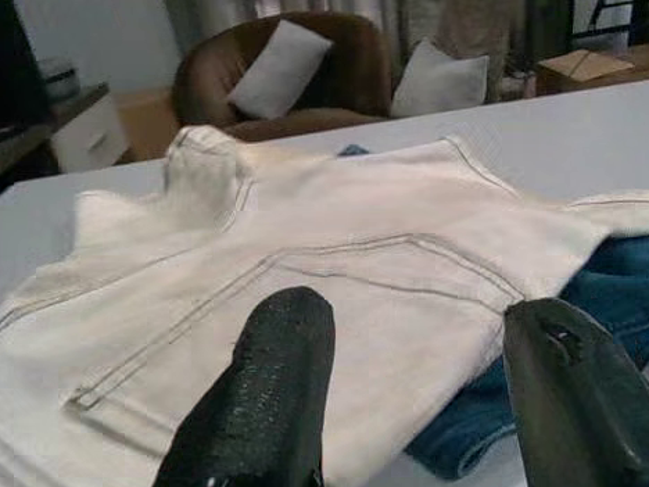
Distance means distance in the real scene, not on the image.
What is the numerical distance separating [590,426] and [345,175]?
396 mm

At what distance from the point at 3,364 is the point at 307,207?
210 mm

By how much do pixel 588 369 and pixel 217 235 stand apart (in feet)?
1.091

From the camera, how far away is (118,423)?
0.732 feet

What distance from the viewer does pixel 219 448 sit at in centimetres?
6.2

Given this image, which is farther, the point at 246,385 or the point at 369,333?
the point at 369,333

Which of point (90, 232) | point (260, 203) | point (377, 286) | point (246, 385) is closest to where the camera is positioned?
point (246, 385)

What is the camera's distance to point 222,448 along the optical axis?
6.2 cm

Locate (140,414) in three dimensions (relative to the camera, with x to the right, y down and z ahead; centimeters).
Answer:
(-7.3, 6.8, 22.8)

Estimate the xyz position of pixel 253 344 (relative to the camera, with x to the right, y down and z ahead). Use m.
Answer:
(-0.010, 0.015, 0.081)

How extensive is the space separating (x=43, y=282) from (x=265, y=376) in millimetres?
258

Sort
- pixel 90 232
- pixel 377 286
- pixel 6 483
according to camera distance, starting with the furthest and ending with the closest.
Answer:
pixel 90 232
pixel 377 286
pixel 6 483

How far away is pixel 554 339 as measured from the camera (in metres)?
0.078

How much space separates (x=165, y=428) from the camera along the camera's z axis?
22.1 centimetres

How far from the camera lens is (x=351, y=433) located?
8.12 inches

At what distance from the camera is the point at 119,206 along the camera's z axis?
1.922ft

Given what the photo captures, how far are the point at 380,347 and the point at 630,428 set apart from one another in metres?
0.186

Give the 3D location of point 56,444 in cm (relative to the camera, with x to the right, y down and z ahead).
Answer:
(-10.0, 7.6, 21.5)

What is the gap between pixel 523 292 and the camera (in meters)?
0.260

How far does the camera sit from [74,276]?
306mm

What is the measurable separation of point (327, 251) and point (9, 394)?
16.2cm

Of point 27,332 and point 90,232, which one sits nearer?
point 27,332

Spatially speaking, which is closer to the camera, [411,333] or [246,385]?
[246,385]
